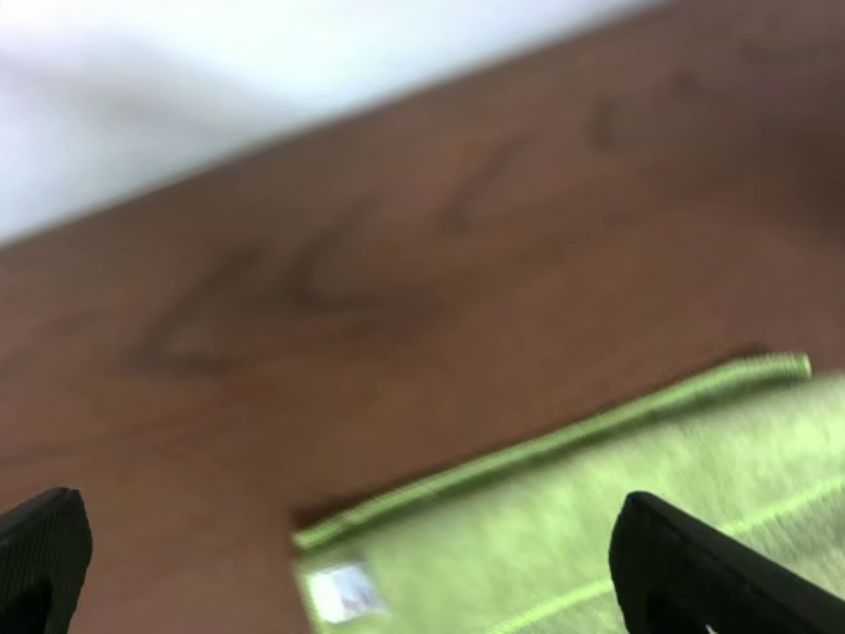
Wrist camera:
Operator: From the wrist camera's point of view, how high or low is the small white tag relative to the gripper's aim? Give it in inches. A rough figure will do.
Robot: down by 6 inches
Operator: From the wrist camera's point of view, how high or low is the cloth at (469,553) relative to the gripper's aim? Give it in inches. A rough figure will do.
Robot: down by 6 inches
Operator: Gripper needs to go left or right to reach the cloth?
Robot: right
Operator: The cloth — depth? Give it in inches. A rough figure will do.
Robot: approximately 10 inches
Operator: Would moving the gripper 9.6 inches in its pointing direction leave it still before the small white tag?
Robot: no
